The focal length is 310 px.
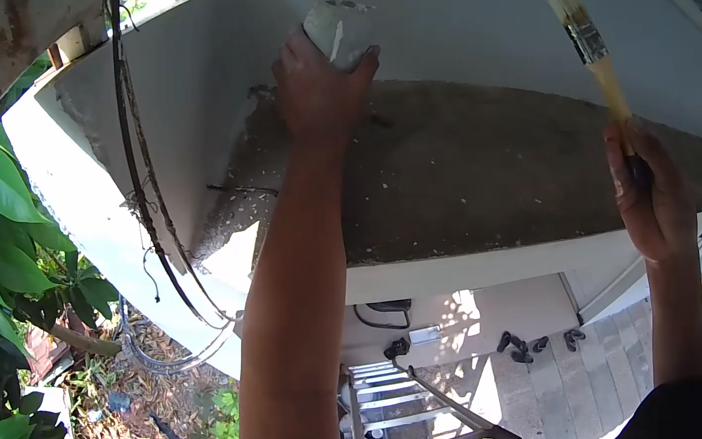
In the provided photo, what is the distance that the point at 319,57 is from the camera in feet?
0.995

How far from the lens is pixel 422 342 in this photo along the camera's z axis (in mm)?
2840

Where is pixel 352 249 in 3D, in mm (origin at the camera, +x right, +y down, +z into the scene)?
(2, 30, 309)

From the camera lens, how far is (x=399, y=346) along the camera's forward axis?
2.750 metres

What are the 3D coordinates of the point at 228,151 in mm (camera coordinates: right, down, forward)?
(-177, -97, 408)

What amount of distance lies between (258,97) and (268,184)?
238mm

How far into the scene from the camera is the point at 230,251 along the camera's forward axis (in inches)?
12.11

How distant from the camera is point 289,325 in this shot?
208 mm

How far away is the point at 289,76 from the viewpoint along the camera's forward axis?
0.304 meters

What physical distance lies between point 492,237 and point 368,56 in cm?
25.8

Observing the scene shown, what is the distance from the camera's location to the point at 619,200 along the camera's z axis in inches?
7.18

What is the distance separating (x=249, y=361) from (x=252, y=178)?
0.242 meters

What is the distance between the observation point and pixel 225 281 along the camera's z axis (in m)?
0.288

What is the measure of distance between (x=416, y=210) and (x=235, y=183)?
8.89 inches

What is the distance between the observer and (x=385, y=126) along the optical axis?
445 mm

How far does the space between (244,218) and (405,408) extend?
2.799 m

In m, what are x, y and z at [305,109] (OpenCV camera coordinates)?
(-0.048, -0.114, 0.302)
